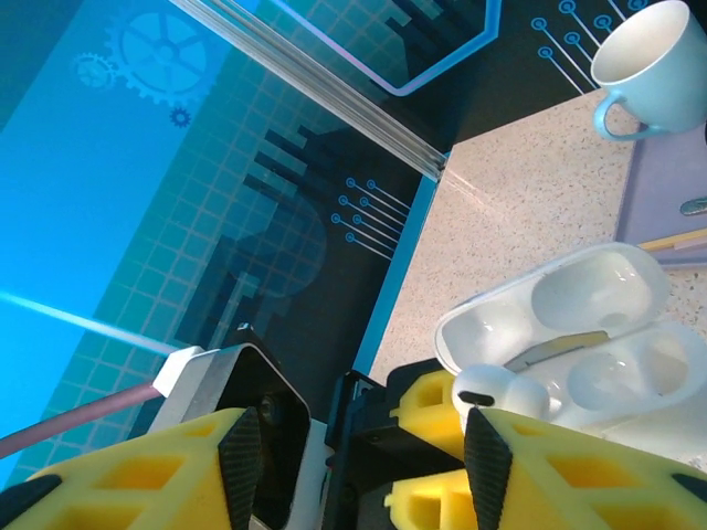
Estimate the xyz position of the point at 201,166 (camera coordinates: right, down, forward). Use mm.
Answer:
(-237, -160, 666)

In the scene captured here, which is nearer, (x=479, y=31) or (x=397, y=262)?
(x=479, y=31)

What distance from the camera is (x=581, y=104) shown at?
569 millimetres

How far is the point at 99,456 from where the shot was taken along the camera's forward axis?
68 millimetres

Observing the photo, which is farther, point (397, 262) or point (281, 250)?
point (397, 262)

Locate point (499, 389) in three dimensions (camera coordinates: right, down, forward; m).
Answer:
(0.036, 0.030, 0.108)

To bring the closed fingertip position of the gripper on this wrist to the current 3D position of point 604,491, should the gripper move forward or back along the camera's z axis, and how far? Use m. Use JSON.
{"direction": "back", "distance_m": 0.036}

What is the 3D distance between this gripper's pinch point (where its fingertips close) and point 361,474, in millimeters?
67

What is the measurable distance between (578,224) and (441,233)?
247 mm

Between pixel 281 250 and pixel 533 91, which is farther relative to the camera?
pixel 281 250

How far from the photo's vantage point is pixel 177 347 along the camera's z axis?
641mm

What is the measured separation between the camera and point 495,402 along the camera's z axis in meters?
0.11

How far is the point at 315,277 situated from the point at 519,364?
2.125 ft

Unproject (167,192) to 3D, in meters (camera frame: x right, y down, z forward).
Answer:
(-0.280, -0.115, 0.642)

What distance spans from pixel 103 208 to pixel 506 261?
55.6 cm

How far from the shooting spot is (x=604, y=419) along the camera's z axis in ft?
0.31

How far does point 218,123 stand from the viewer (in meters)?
0.68

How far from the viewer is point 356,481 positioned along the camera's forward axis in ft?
0.48

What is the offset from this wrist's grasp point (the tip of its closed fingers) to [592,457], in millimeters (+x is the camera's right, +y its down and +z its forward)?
(37, -5, -25)

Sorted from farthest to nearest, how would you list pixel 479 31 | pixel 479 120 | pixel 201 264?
pixel 479 120, pixel 201 264, pixel 479 31

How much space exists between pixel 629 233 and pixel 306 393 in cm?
53.3

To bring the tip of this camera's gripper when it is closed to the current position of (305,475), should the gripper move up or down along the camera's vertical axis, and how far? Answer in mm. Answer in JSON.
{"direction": "down", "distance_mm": 38}

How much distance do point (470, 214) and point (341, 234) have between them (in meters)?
0.23

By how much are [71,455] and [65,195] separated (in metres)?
0.35

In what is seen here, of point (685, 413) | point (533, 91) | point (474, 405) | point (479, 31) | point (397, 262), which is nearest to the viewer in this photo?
point (685, 413)

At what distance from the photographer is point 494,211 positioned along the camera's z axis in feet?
2.04

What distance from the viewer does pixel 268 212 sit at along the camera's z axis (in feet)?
2.34
